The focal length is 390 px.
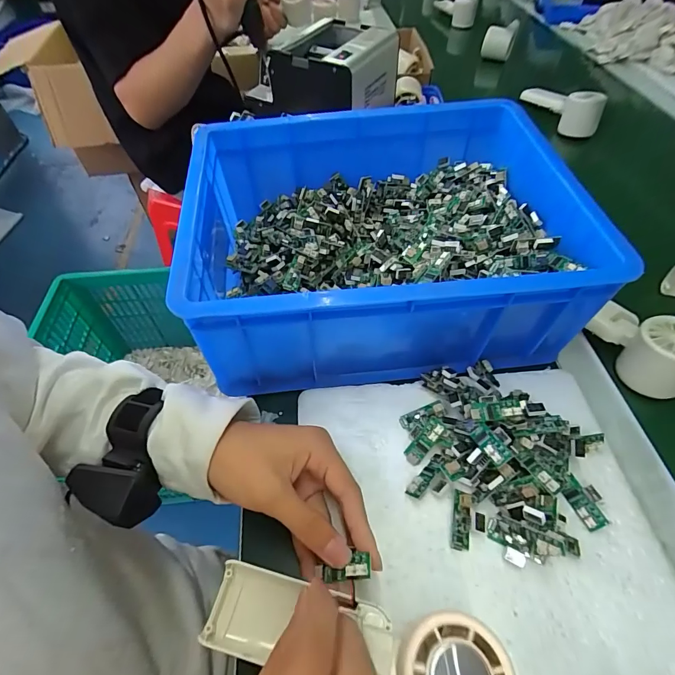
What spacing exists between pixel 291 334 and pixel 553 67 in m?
1.246

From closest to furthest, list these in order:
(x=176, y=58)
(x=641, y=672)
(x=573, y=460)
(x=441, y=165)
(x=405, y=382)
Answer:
(x=641, y=672)
(x=573, y=460)
(x=405, y=382)
(x=441, y=165)
(x=176, y=58)

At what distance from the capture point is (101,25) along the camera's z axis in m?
0.605

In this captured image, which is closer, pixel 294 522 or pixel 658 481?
pixel 294 522

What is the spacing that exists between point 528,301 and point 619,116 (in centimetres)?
92.6

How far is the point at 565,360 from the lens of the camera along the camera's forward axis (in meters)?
0.370

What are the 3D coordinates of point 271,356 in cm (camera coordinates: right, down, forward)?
(-5.5, 1.6, 32.4)

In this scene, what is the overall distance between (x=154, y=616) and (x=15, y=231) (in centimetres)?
204.4

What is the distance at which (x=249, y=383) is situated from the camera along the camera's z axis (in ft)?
1.148

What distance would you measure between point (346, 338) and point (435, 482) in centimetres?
12.9

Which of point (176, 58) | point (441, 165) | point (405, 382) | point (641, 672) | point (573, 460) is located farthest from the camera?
point (176, 58)

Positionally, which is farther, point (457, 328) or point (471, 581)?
point (457, 328)

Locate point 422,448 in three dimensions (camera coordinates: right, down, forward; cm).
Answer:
(6.7, 8.7, 30.5)

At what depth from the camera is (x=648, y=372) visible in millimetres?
334

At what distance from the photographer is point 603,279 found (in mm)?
271

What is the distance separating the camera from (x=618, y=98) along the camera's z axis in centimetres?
86.4

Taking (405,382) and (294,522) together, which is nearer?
(294,522)

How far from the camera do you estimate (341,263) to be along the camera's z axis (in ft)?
1.271

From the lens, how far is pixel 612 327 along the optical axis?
363 millimetres

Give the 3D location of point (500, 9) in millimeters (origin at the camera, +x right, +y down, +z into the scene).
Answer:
(499, -1005, 1187)

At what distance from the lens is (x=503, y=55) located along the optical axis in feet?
2.707

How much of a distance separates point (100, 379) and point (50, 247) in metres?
1.852

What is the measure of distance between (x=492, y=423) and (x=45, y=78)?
1.348m
